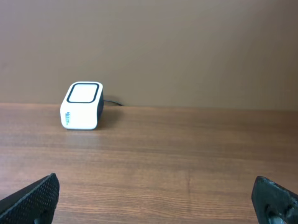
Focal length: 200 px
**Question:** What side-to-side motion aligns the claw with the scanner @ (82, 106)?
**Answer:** From here, 18.0 cm left.

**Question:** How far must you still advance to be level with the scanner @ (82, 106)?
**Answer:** Around 37.3 cm forward.

